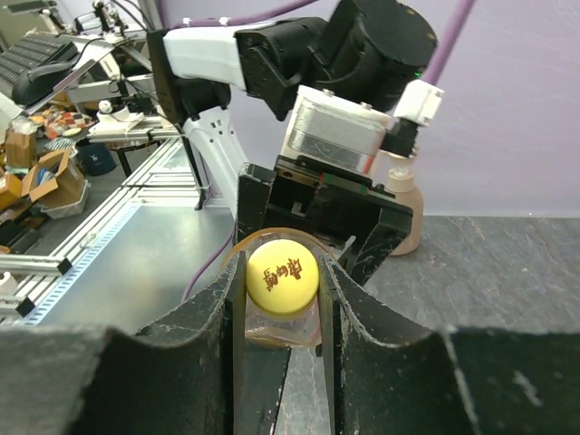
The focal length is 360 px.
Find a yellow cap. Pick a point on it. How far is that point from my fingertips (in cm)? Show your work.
Where the fingertips would meet: pixel (283, 260), depth: about 14.9 cm
Yellow cap: pixel (282, 279), depth: about 13.6 cm
Ahead = object depth - fingertip depth = 13.6 - 14.9 = -1.3 cm
Right of the fingertips: about 0.0 cm
Down from the fingertips: about 0.6 cm
Distance = sqrt(ahead^2 + right^2 + down^2) = sqrt((-1.3)^2 + 0.0^2 + 0.6^2) = 1.4 cm
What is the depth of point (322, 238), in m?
0.273
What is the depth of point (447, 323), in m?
0.541
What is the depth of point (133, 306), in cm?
64.1
